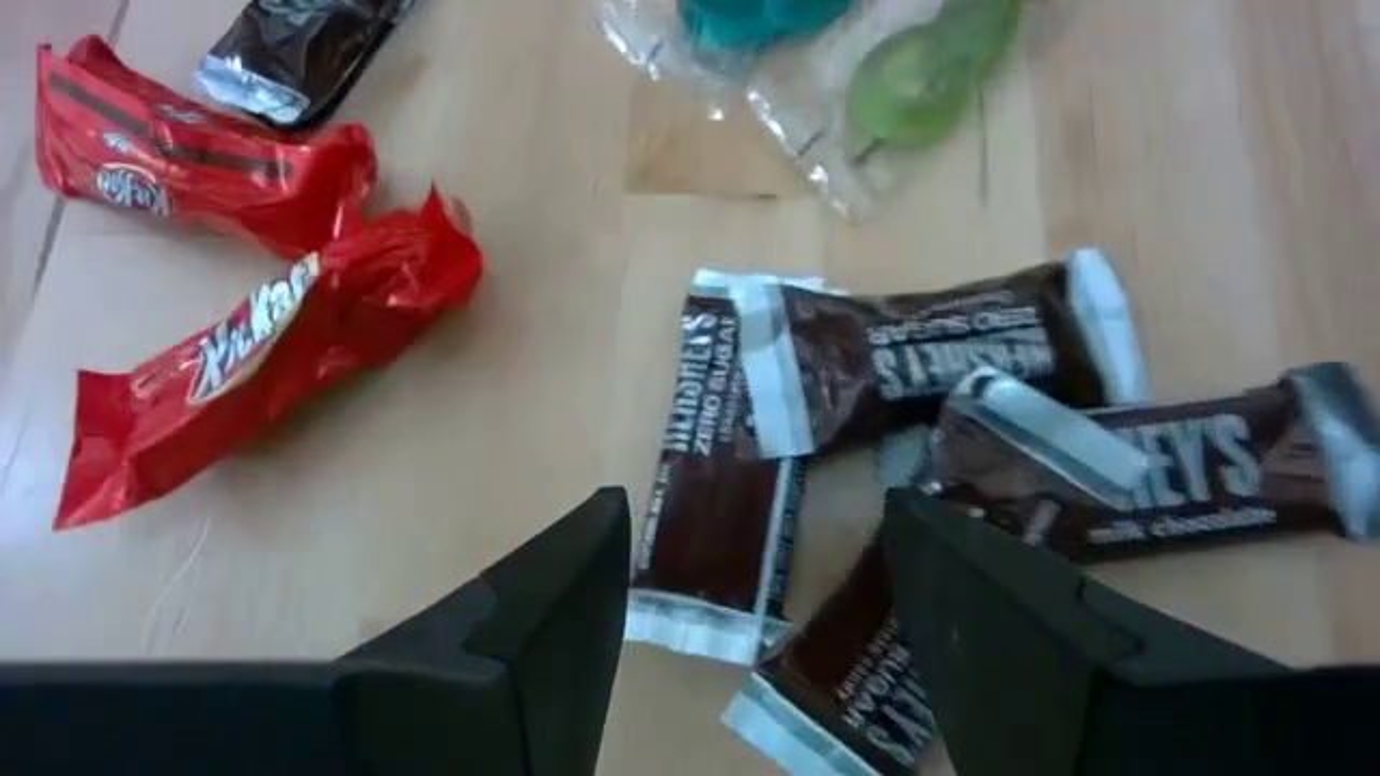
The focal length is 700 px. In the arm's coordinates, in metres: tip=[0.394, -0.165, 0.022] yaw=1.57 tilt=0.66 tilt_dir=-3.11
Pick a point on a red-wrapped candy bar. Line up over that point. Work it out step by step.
Red-wrapped candy bar: at (333, 320)
Where the gripper would land: (756, 526)
Error right in the picture ≈ -0.077 m
Error up in the picture ≈ 0.037 m
Picture right, in the arm's axes = (cos(yaw), sin(yaw)) = (cos(1.57), sin(1.57)) = (0.001, 1.000)
Picture up, in the arm's axes = (-sin(yaw), cos(yaw)) = (-1.000, 0.001)
Move = error right · picture right + error up · picture up = -0.077 · (0.001, 1.000) + 0.037 · (-1.000, 0.001) = (-0.037, -0.077) m
New position = tip + move = (0.394, -0.165) + (-0.037, -0.077) = (0.357, -0.242) m
Length of the move = √((-0.037)² + (-0.077)²) = 0.085 m
Lined up before moving (within 0.02 m)? 0.085 ≥ 0.02, so no
